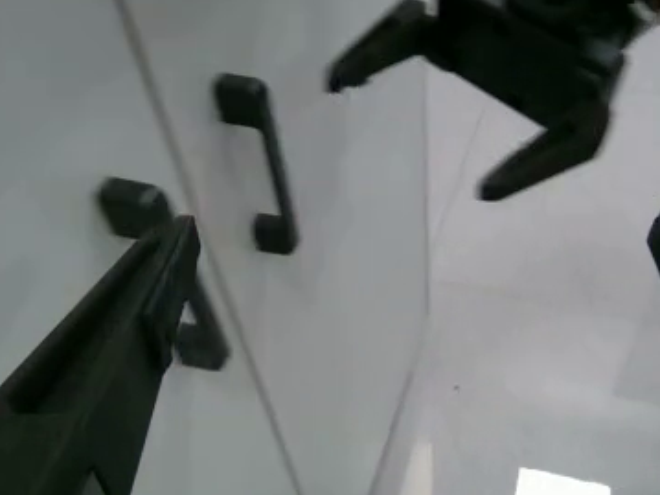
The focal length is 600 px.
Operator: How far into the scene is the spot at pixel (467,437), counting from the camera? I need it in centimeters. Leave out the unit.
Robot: 84.3
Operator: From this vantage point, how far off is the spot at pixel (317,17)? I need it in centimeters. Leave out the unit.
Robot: 39.6
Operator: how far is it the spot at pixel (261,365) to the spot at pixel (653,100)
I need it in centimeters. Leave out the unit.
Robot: 135.5
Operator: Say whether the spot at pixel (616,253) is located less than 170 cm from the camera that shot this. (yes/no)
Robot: yes
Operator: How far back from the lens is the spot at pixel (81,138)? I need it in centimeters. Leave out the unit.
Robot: 22.8
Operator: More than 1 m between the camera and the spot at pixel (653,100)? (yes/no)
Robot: yes
